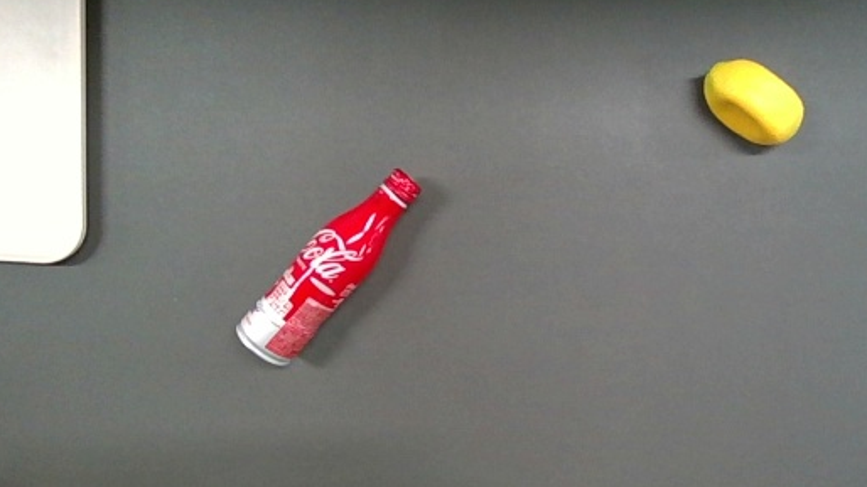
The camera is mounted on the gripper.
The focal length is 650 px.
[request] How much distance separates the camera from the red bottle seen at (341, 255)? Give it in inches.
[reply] 20.1 in.
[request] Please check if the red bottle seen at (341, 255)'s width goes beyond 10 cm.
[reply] No.
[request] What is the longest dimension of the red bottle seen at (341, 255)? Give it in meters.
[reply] 0.187 m.
